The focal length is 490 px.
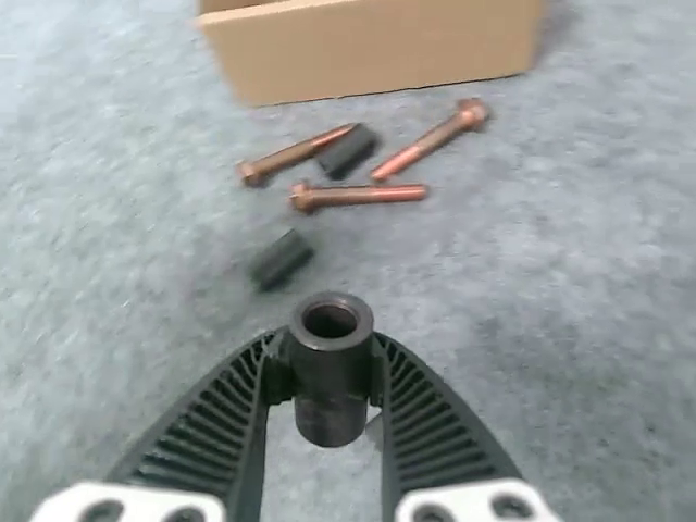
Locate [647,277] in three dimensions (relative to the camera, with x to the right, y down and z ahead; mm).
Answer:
(136, 8, 232)

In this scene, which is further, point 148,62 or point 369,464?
point 148,62

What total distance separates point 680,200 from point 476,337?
0.411ft

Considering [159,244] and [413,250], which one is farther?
[159,244]

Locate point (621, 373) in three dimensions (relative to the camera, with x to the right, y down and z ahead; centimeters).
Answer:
(11.5, 4.9, 21.5)

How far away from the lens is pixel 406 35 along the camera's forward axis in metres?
0.27

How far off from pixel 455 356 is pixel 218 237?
0.15m

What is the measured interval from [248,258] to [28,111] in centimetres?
24.1

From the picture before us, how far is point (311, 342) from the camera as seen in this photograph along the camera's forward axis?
0.358 feet

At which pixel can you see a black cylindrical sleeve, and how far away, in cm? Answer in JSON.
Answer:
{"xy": [326, 406], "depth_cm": 11.9}

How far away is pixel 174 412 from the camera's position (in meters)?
0.09

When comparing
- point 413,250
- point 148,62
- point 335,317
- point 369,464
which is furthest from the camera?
point 148,62

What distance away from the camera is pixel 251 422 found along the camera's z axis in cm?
9.5

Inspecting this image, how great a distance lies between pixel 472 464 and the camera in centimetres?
8.4

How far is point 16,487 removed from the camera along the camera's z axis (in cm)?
23.9

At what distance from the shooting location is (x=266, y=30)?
273 mm

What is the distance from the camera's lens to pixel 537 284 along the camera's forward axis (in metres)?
0.24

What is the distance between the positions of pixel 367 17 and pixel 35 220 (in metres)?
0.24
